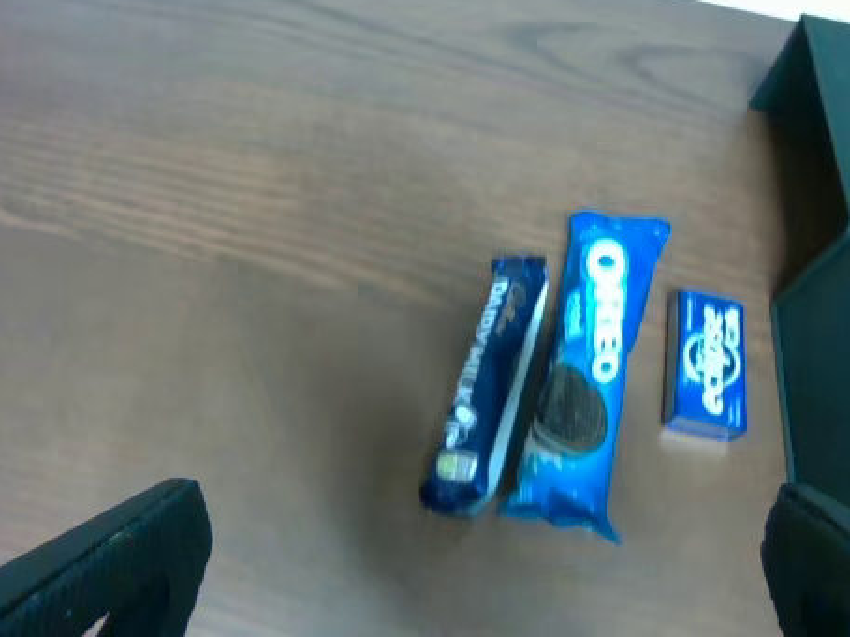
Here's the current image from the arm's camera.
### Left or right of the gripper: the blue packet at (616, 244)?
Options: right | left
right

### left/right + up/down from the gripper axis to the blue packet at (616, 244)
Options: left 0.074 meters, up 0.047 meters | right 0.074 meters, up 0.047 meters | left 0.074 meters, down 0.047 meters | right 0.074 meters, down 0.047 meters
right 0.074 meters, down 0.047 meters

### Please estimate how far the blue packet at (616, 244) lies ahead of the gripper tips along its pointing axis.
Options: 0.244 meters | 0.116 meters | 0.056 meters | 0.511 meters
0.244 meters

